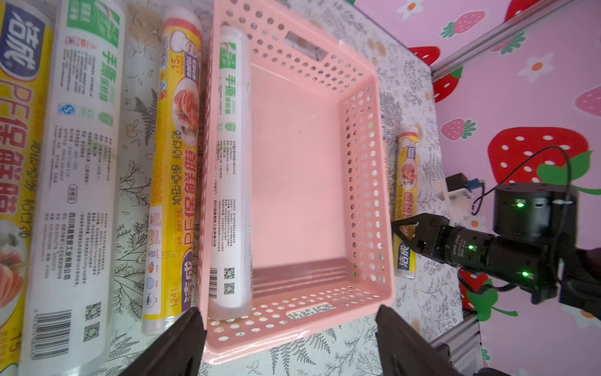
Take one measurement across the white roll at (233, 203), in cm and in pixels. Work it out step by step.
True size ≈ 28.7 cm
Opposite edges: (229, 318), (241, 31)
Size in the image = √((241 - 229)² + (318 - 31)²) = 287 px
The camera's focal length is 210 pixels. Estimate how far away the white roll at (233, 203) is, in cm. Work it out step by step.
Depth = focal length · true size / size in the image = 210 · 28.7 / 287 = 21.0 cm
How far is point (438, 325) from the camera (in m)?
0.48
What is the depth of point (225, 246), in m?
0.21
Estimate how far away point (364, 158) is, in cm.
33.2
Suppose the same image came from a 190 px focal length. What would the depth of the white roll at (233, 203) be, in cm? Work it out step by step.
Depth = focal length · true size / size in the image = 190 · 28.7 / 287 = 19.0 cm
